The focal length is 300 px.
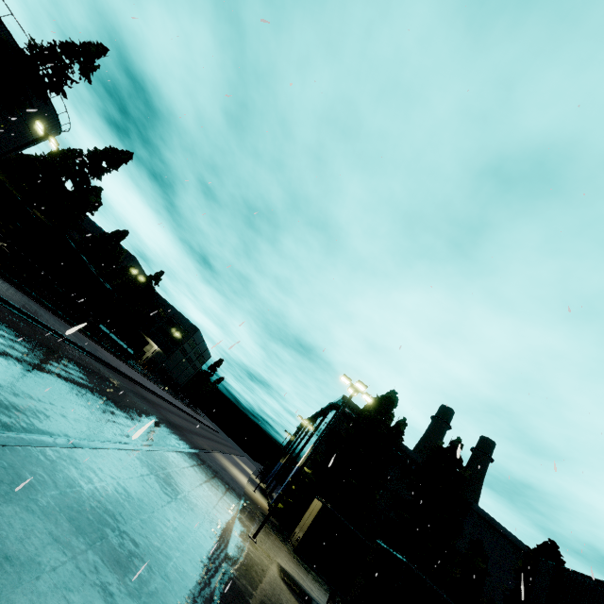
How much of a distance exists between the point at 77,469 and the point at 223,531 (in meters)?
7.42

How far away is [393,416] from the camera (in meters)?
29.6

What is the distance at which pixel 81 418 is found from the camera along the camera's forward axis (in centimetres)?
1109

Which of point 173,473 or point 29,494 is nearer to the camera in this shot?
point 29,494

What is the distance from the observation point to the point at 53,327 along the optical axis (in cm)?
2038

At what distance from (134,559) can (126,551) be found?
0.21 m

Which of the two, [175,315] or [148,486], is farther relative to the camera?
[175,315]

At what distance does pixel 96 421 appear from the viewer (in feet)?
40.0

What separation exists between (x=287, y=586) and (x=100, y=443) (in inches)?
418

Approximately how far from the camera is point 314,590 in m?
16.9

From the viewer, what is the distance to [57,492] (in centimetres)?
574

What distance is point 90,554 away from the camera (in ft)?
16.5

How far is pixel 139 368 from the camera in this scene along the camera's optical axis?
52.0m

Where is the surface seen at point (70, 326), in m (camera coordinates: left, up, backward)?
(22.50, -2.34, -29.33)

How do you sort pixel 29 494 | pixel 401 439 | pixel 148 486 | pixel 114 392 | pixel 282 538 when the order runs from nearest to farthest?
pixel 29 494 < pixel 148 486 < pixel 114 392 < pixel 282 538 < pixel 401 439

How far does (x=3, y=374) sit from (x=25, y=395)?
952 millimetres

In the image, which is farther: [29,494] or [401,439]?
[401,439]

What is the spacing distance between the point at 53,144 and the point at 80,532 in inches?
1287

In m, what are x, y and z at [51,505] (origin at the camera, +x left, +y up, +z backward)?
(4.39, -3.57, -5.30)

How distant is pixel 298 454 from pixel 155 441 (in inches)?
1352

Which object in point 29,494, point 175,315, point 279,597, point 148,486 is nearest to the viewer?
point 29,494

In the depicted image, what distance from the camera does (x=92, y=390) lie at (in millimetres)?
15875

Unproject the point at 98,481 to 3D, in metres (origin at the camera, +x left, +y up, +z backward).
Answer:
(4.96, -4.39, -7.37)
